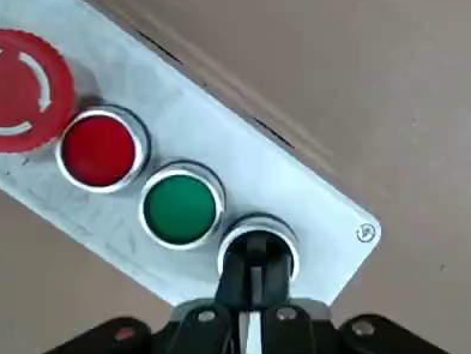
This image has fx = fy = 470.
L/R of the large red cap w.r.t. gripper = Left
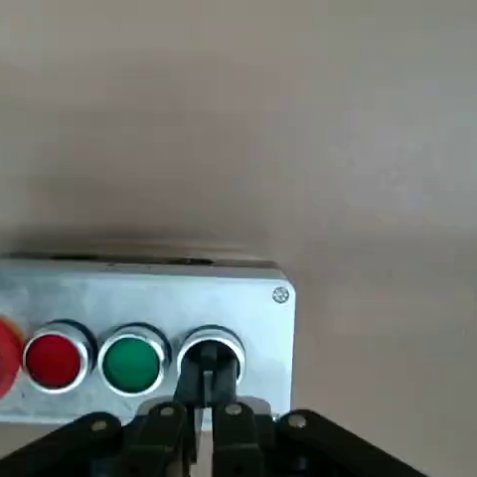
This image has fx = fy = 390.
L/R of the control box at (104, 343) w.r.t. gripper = Left
